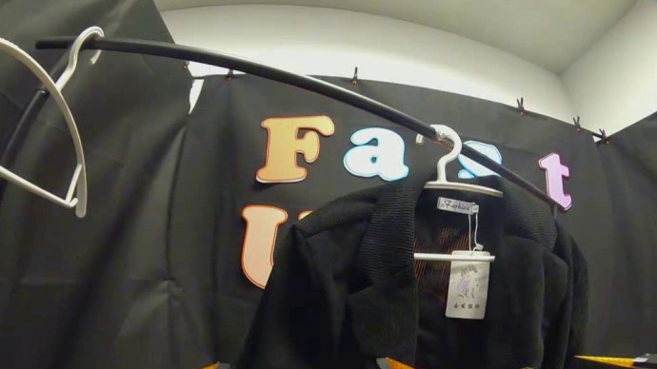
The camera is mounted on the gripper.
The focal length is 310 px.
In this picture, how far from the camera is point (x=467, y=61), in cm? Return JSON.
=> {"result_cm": 142.6}
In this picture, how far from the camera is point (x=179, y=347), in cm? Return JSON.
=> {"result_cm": 78.2}
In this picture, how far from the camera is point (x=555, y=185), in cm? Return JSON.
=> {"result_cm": 98.9}
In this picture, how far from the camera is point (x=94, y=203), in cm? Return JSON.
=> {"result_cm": 63.4}
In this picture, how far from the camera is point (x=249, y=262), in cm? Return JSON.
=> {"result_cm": 94.4}
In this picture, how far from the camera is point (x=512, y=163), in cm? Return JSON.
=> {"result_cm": 111.1}
